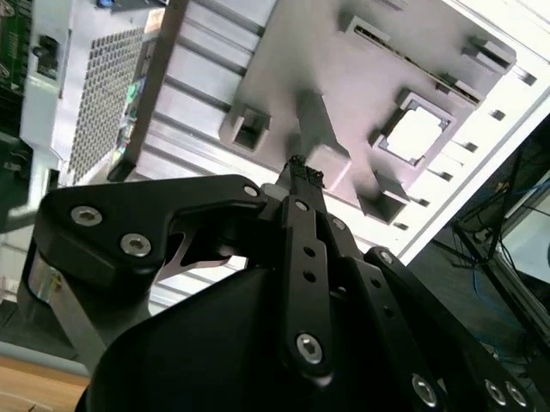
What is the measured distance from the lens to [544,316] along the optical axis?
3.498 feet

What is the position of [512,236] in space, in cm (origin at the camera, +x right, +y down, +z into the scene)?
(91.9, 12.4, 129.7)

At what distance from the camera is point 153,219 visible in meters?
0.08

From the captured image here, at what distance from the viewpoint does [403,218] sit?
41.9cm

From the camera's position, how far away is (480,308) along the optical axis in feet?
5.55

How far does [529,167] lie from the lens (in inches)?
49.98

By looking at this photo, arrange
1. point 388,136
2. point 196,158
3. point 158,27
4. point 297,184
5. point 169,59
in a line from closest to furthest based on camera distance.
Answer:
1. point 297,184
2. point 158,27
3. point 169,59
4. point 388,136
5. point 196,158

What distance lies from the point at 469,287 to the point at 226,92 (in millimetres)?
1693

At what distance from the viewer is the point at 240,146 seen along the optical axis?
0.32m

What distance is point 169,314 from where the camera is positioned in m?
0.07

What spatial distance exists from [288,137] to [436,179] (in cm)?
17.9

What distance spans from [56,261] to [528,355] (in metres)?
2.43

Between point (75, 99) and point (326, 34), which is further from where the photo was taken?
point (326, 34)

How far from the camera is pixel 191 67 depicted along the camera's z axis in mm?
327

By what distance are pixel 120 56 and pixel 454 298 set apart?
1.82 meters

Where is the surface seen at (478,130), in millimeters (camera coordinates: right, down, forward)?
(216, -78, 357)

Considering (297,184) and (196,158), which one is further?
(196,158)

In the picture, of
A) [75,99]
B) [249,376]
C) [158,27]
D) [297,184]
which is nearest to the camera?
[249,376]

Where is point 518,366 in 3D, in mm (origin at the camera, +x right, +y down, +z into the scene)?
(1414, 934, 1943)

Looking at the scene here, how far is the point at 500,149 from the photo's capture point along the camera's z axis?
0.37 m

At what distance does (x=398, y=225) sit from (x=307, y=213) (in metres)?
0.34

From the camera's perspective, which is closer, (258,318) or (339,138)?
(258,318)
